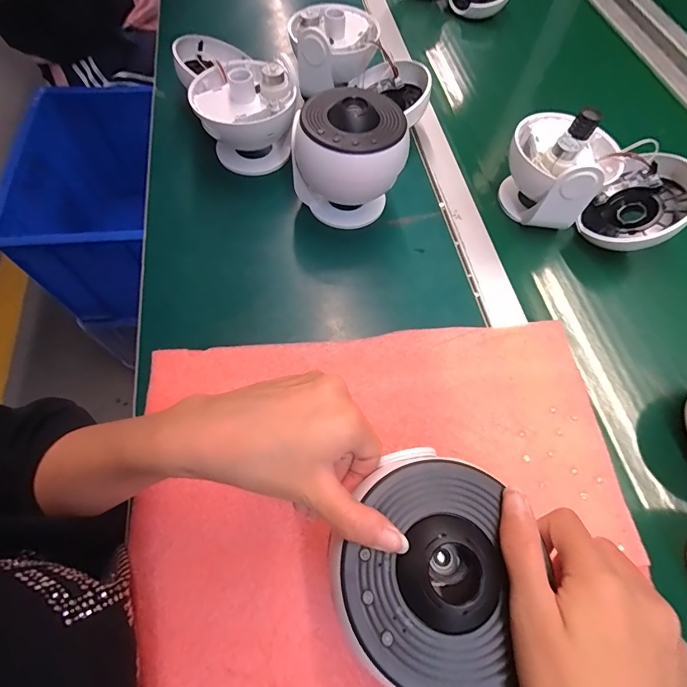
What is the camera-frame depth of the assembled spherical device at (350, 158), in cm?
42.7
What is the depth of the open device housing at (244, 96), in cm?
47.1
